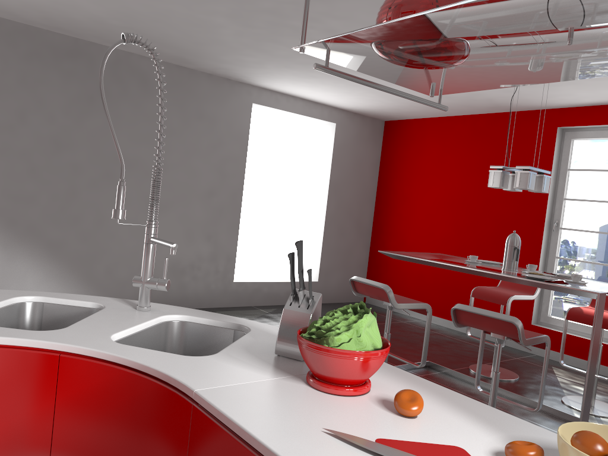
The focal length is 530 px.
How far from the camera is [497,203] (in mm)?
6012

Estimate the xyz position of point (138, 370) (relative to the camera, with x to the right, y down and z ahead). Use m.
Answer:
(-0.41, 0.35, 1.31)

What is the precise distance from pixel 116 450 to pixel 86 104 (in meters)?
4.36

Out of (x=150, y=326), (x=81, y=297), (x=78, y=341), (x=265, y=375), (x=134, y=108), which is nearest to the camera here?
(x=265, y=375)

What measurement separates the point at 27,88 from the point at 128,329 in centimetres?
396

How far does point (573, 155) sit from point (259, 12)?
12.1ft

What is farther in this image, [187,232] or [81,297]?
[187,232]

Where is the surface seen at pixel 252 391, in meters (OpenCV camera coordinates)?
(-0.12, 0.37, 1.18)

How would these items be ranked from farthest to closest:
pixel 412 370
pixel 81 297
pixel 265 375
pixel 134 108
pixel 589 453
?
1. pixel 134 108
2. pixel 412 370
3. pixel 81 297
4. pixel 265 375
5. pixel 589 453

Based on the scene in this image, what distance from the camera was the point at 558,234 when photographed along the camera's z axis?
5.56 meters

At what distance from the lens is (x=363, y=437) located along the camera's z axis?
1.00 meters

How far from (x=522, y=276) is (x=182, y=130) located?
376 centimetres

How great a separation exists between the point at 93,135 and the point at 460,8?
4.87 m

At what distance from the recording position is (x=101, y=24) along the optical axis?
438 cm

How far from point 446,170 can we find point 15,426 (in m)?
5.93

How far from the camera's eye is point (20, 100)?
4652 millimetres

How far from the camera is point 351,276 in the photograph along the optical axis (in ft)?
24.2

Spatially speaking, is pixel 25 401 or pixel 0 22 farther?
pixel 0 22

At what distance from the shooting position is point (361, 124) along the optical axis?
720cm

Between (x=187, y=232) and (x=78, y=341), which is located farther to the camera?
(x=187, y=232)

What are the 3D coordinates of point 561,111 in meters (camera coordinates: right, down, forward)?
(2.69, -1.22, 5.49)

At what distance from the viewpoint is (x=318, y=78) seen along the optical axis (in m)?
5.41

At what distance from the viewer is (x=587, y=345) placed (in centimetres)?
516
